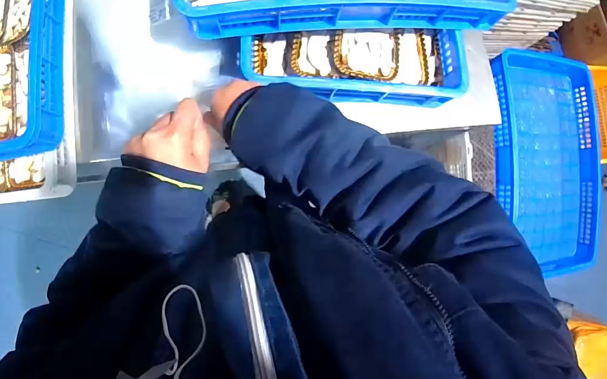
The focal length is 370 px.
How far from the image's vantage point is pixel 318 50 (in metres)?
0.64

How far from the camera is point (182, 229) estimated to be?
34.3 cm

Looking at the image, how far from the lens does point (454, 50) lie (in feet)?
2.07

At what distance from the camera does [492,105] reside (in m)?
0.74

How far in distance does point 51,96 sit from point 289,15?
430 mm

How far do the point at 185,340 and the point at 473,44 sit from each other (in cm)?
81.8

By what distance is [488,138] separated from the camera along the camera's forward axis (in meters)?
1.09

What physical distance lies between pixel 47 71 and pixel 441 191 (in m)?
0.62

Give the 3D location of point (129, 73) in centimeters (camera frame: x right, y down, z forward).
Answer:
(-32.1, -22.1, 60.9)

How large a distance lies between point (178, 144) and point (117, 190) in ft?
0.24

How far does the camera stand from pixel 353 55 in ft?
2.04

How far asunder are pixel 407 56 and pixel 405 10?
9.7 cm

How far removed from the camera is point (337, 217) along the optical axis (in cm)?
36.1

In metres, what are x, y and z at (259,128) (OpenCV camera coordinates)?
(-0.042, -0.059, 0.354)

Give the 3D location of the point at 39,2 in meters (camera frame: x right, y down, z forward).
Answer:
(-0.428, -0.326, 0.441)

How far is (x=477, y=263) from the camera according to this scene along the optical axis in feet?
0.86

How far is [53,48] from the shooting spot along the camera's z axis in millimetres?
501
